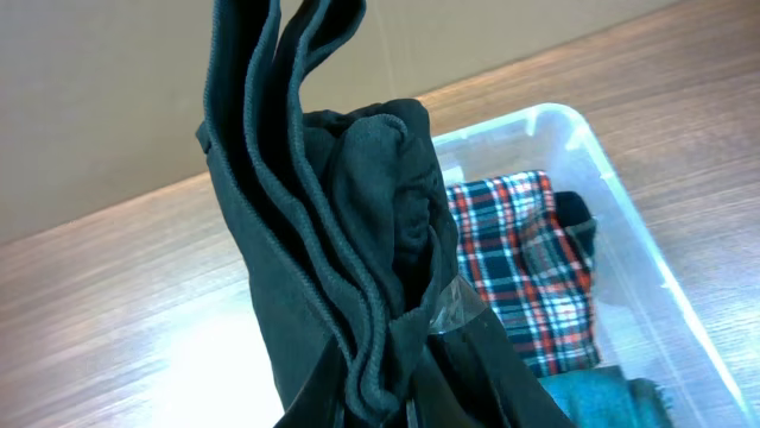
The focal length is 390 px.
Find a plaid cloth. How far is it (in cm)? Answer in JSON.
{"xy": [524, 262], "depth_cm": 29.9}
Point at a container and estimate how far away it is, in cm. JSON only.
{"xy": [653, 340], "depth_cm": 25.6}
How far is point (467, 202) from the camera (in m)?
0.323
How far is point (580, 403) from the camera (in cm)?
24.7
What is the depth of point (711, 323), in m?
0.330
